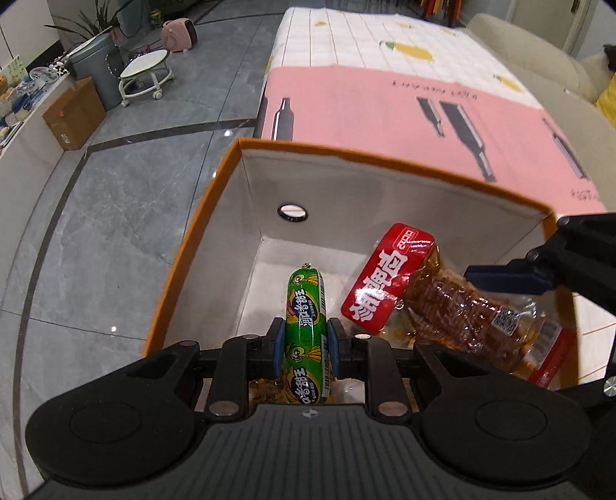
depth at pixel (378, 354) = 9 cm
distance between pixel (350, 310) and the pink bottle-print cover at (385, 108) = 32 cm
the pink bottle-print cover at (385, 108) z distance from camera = 36 cm
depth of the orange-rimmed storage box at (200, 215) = 13 cm
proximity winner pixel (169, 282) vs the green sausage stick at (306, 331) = pixel (169, 282)
